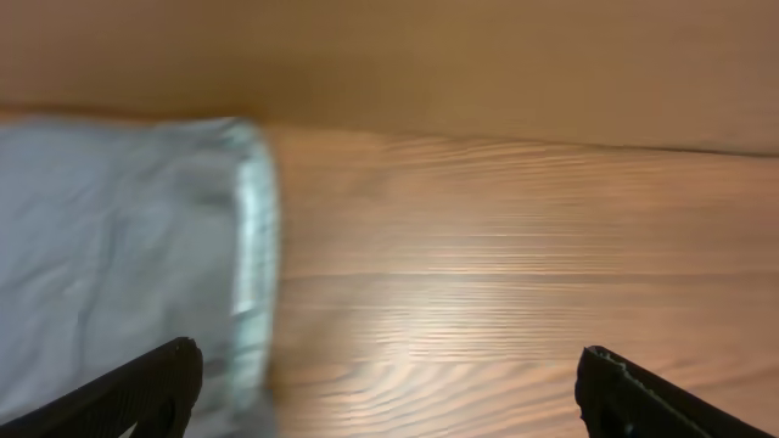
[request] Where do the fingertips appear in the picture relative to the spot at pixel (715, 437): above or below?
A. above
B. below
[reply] A.
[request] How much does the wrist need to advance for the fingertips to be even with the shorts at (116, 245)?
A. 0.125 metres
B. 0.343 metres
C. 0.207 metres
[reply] C.
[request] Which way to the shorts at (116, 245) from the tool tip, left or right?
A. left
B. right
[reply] A.
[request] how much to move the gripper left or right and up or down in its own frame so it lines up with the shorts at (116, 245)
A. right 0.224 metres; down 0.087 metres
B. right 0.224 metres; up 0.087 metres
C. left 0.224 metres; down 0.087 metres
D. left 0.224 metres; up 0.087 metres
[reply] C.
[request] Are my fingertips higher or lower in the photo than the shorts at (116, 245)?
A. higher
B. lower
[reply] B.
